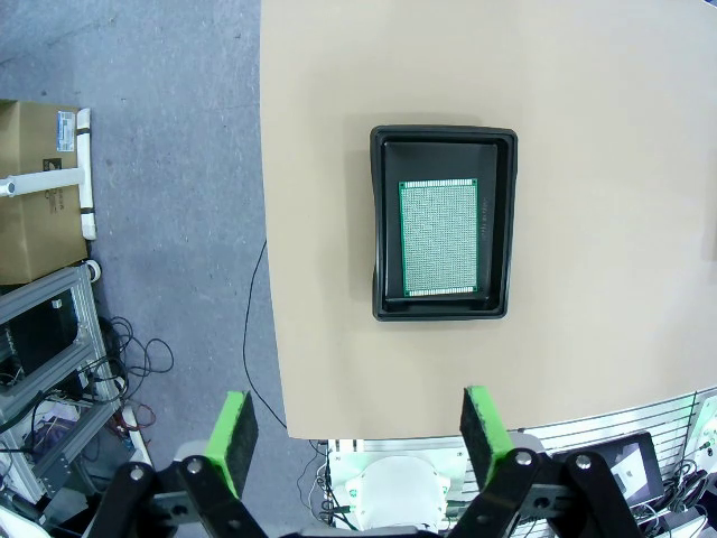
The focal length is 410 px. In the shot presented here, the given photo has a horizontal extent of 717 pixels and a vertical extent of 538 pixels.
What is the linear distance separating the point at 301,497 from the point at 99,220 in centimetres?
143.9

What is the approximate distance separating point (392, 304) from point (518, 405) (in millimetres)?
217

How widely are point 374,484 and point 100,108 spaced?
1.452 m

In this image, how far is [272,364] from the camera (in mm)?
1410

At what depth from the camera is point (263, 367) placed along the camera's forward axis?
1.415 meters

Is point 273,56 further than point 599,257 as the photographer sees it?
No

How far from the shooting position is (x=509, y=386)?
456 millimetres

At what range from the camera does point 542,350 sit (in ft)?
1.452

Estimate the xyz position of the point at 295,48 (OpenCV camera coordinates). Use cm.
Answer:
(-6.4, -22.4, 35.6)

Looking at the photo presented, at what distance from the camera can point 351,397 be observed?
460 mm

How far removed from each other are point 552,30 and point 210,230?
3.840ft

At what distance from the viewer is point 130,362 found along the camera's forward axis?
144.0 cm

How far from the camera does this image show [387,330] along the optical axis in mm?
436

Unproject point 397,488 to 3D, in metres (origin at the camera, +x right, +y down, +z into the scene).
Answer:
(0.061, 0.342, 0.583)

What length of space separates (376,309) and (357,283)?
0.136ft

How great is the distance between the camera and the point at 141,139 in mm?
1186

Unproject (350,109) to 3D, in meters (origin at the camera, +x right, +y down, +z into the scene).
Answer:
(-0.009, -0.161, 0.373)

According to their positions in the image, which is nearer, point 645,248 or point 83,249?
point 645,248

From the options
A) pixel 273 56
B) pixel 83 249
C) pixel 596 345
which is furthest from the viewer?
pixel 83 249

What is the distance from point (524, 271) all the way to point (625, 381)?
9.53 inches

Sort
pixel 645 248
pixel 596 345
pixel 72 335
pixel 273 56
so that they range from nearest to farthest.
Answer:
pixel 273 56 → pixel 645 248 → pixel 596 345 → pixel 72 335

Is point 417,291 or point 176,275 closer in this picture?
point 417,291

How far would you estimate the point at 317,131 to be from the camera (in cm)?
38.0
